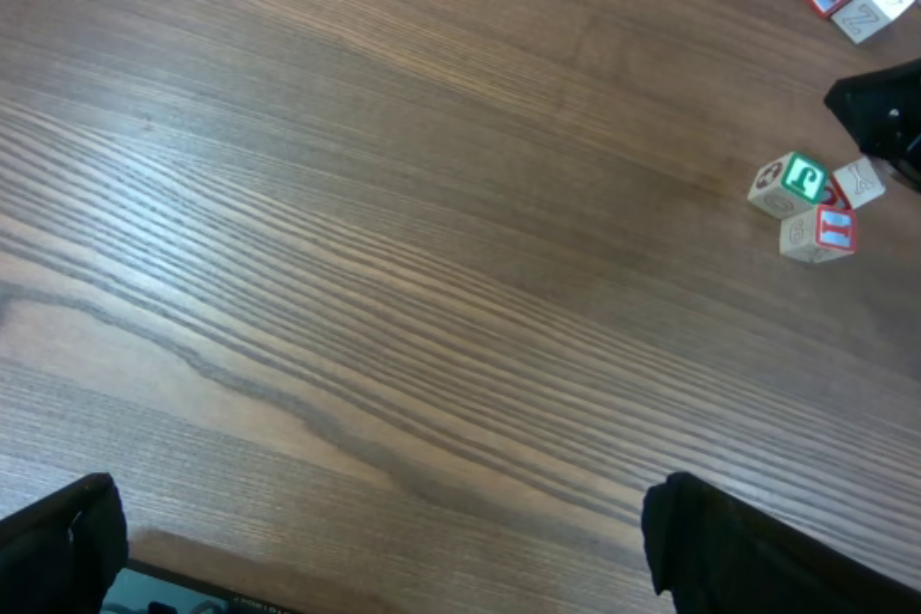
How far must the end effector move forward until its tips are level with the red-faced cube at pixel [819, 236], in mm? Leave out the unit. 273
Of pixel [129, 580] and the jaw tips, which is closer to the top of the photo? The jaw tips.
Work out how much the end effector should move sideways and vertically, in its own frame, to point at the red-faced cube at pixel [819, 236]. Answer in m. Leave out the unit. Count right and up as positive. 0.278, -0.043
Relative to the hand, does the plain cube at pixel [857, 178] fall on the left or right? right
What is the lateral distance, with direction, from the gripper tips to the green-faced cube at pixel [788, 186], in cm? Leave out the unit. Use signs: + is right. 26.4
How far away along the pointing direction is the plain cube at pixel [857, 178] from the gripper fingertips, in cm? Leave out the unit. 30.3
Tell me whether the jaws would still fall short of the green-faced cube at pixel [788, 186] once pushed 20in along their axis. No.
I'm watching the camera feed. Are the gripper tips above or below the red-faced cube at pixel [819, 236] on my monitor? Below.
